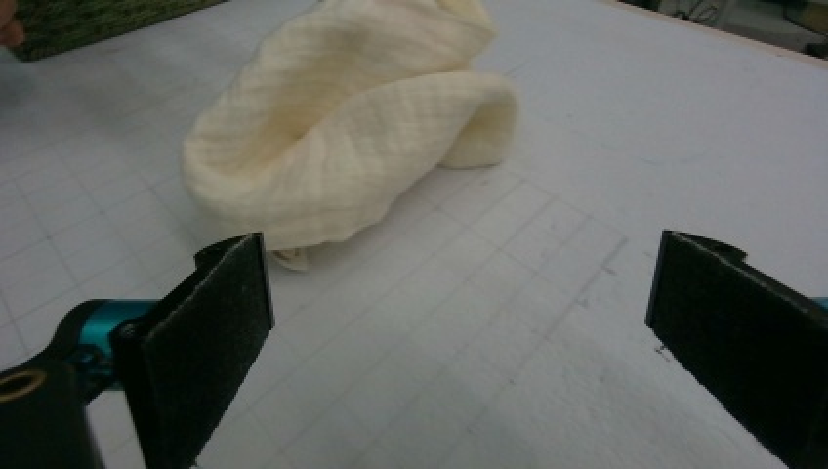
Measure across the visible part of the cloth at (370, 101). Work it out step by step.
True size ≈ 14.4 cm
Endpoints: (192, 192), (488, 42)
Size in pixels = √((488 - 192)² + (192 - 42)²) = 332 px
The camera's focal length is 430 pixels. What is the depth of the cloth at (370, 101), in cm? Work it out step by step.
Depth = focal length × true size / size in pixels = 430 × 14.4 / 332 = 18.7 cm
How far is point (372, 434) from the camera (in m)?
0.142
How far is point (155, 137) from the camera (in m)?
0.251
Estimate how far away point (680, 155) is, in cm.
24.2
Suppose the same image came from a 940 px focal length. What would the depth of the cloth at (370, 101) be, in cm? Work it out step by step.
Depth = focal length × true size / size in pixels = 940 × 14.4 / 332 = 40.8 cm
